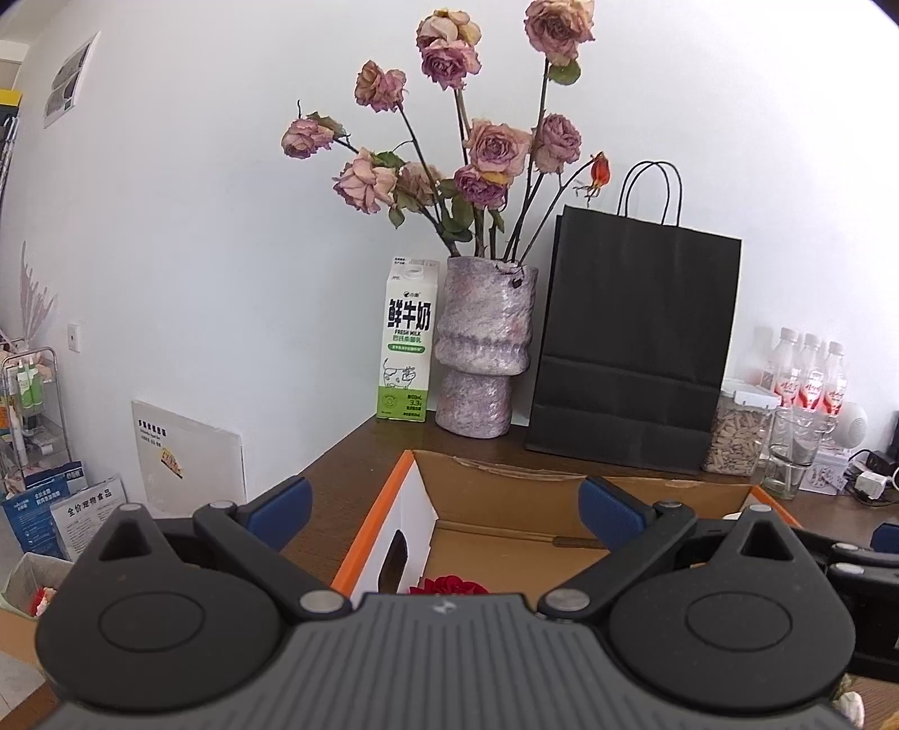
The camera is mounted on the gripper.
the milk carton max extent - 23.5 cm
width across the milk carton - 7.1 cm
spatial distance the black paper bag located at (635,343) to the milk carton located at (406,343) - 31.2 cm
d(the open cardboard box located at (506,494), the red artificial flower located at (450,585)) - 11.8 cm
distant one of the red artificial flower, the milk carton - the milk carton
